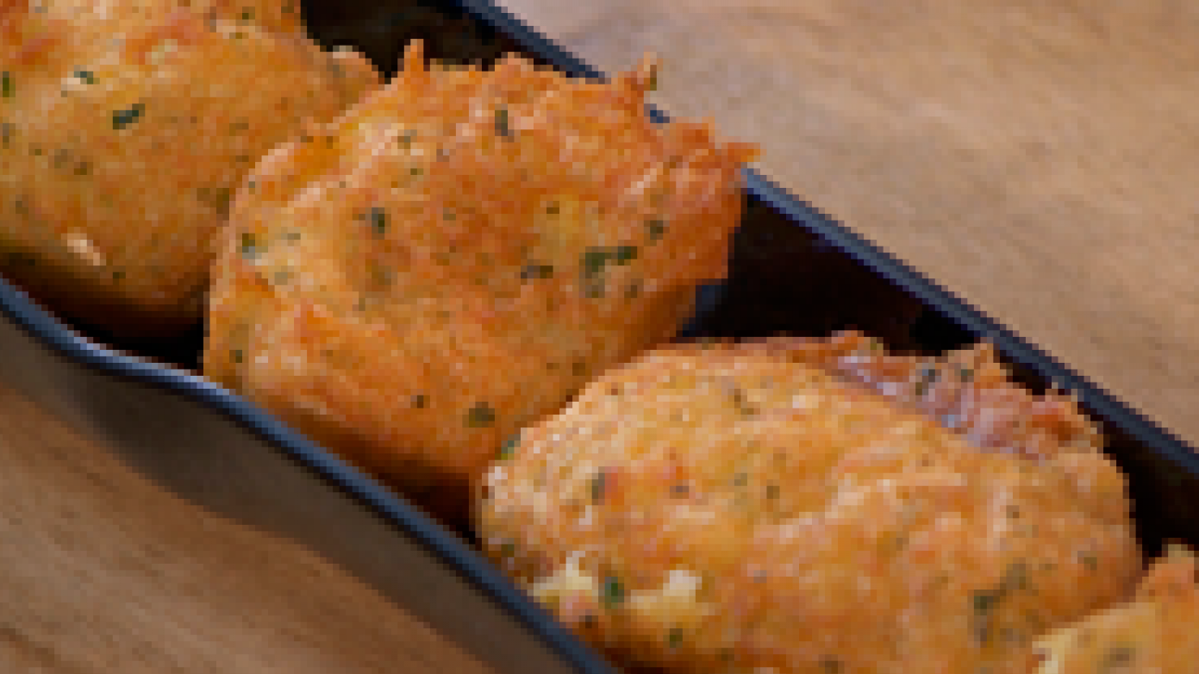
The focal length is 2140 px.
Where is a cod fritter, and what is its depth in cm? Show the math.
Position in the image: (465, 264)
Edge pixels: (209, 375), (750, 147)
Apparent size = sqrt((750 - 209)^2 + (375 - 147)^2) = 587 px
Real size ≈ 5.5 cm
Depth = focal length * real size / apparent size = 2140 * 5.5 / 587 = 20.1 cm
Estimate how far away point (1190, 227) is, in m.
0.256
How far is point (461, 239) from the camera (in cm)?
20.0
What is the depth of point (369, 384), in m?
0.194
